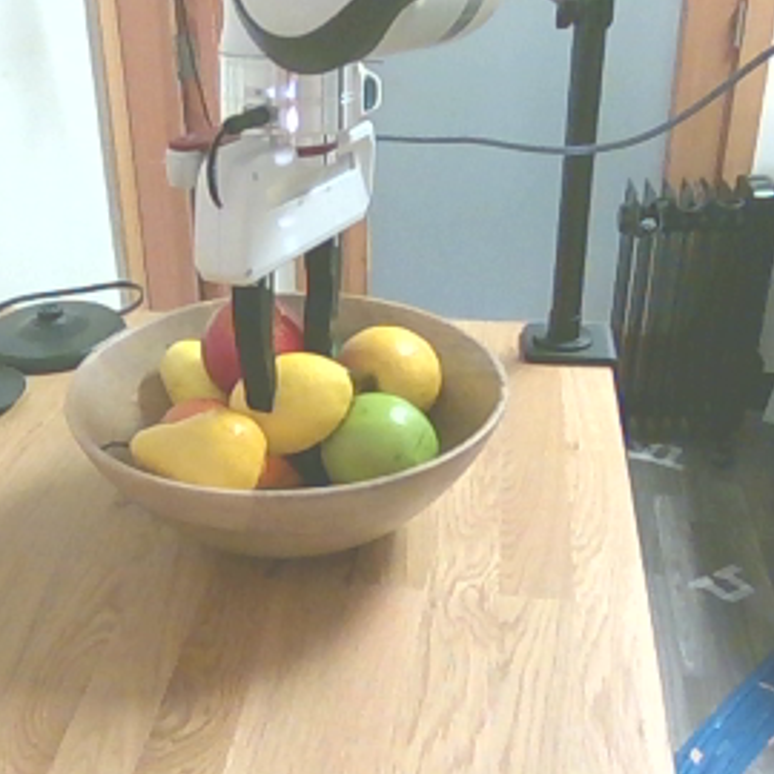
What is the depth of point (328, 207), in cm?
75.7
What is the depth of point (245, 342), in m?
0.734
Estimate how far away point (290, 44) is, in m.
0.559
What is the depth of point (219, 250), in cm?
66.4
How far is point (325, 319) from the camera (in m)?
0.808
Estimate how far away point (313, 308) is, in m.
0.809
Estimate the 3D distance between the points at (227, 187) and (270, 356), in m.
0.125
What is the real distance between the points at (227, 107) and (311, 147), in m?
0.057
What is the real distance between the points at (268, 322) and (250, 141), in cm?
11.3
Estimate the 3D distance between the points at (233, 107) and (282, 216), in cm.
7.2
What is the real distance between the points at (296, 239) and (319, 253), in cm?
7.4
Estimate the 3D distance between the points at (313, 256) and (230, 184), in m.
0.155
